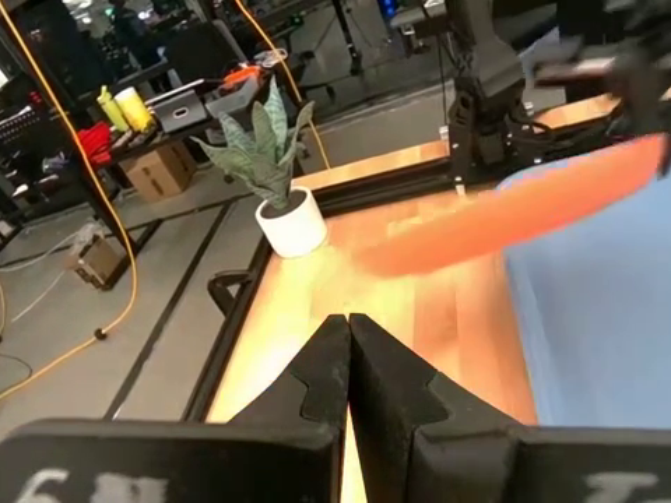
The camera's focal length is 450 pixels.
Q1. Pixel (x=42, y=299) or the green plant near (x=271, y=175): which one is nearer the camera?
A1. the green plant near (x=271, y=175)

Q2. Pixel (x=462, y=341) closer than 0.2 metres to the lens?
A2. no

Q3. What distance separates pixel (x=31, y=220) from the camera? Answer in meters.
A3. 5.20 metres

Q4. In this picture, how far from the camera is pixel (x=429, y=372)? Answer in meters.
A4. 0.07 metres

